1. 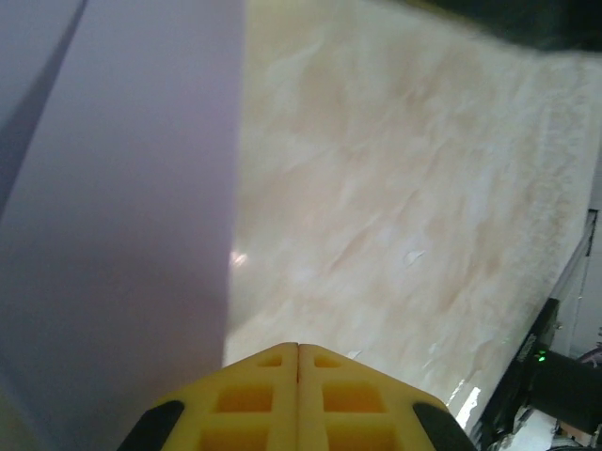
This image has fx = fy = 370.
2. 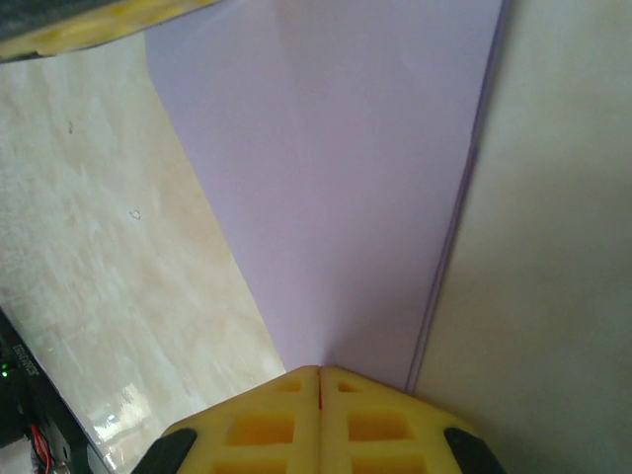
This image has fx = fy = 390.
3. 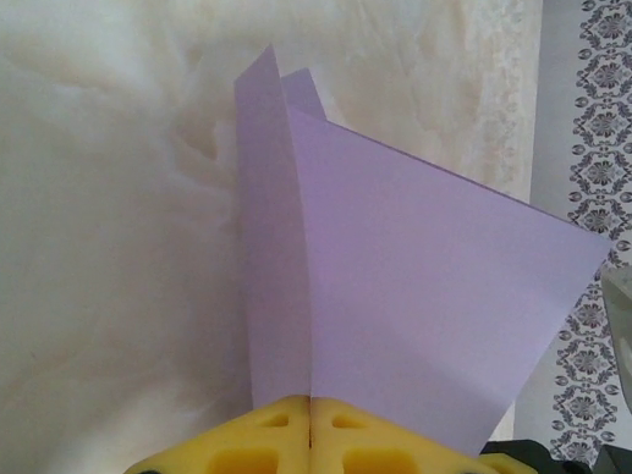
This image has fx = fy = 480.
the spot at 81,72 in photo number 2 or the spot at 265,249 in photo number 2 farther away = the spot at 81,72 in photo number 2
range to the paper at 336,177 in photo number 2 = 8.0 cm
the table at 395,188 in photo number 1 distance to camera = 14.4 cm
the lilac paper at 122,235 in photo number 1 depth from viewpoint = 7.6 cm
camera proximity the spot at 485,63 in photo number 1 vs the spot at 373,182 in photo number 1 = the spot at 373,182 in photo number 1
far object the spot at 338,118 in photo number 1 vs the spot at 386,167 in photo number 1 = the spot at 386,167 in photo number 1
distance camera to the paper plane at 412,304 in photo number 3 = 10.7 cm
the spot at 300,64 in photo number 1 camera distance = 9.9 cm
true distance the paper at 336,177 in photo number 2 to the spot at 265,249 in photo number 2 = 3.0 cm
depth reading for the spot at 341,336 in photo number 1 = 14.0 cm
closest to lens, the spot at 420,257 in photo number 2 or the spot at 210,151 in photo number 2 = the spot at 420,257 in photo number 2
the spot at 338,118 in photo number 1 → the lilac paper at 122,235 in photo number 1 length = 7.1 cm
